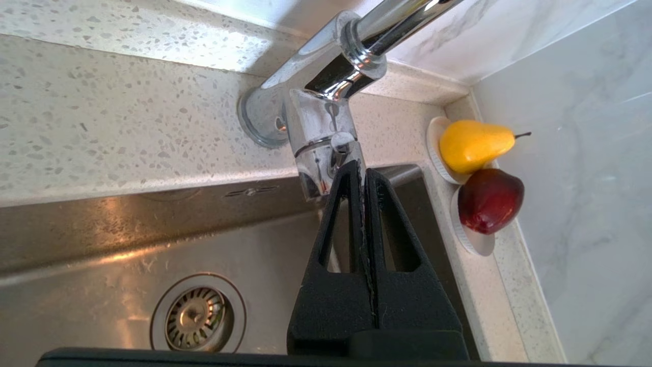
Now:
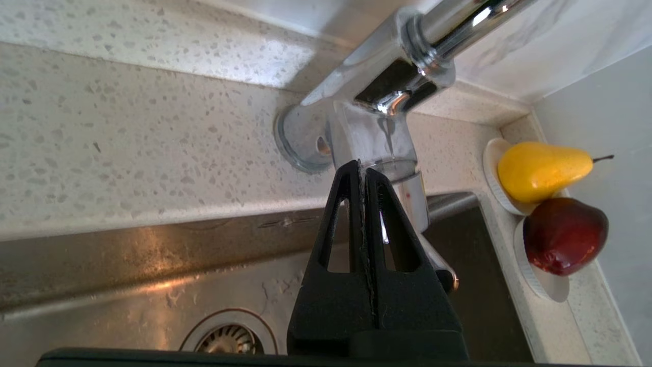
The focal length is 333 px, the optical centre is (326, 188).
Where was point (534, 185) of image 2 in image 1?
[468, 158]
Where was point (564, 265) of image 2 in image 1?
[489, 225]
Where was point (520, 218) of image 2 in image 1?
[457, 186]
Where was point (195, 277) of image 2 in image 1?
[166, 245]
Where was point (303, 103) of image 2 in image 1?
[263, 86]
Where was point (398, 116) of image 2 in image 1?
[341, 101]
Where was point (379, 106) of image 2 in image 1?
[325, 93]
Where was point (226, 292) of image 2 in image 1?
[196, 258]
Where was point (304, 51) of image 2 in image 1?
[262, 41]
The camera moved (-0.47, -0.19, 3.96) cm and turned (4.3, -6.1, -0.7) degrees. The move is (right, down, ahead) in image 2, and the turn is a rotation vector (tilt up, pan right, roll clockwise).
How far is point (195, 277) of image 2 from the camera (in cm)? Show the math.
In image 1: (166, 245)
Lens distortion: small
With the camera's turn undone = (166, 245) rotated by (-4.3, 6.1, 0.7) degrees = (205, 266)
Parallax in y = 266 − 277 = -11 px
Pixels from centre = 266 − 188 = 78 px
Depth = (focal length × move down − pixels from centre × move ahead) / parallax = (333 × (-0.19) − 78 × 3.96) / (-11) = (-63.27 − 308.88) / (-11) = -372.15 / (-11) = 33.8 cm
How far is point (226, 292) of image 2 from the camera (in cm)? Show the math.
In image 1: (196, 258)
Lens distortion: small
With the camera's turn undone = (196, 258) rotated by (-4.3, 6.1, 0.7) degrees = (232, 280)
Parallax in y = 280 − 292 = -12 px
Pixels from centre = 280 − 188 = 92 px
Depth = (focal length × move down − pixels from centre × move ahead) / parallax = (333 × (-0.19) − 92 × 3.96) / (-12) = (-63.27 − 364.32) / (-12) = -427.59 / (-12) = 35.6 cm
